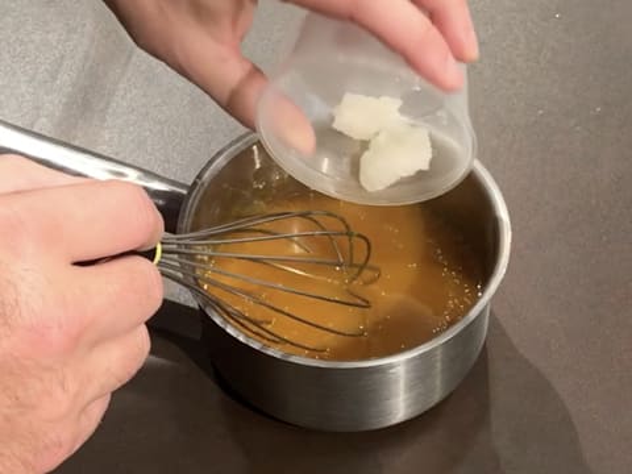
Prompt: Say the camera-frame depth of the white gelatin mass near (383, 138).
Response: around 60.1 centimeters

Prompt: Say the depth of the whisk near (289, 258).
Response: around 66.1 centimeters

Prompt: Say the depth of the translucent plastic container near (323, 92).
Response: around 61.0 centimeters

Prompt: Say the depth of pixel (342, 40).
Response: around 59.3 centimeters

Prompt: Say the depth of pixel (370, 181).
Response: around 60.0 centimeters

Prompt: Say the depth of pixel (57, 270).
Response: around 52.0 centimeters

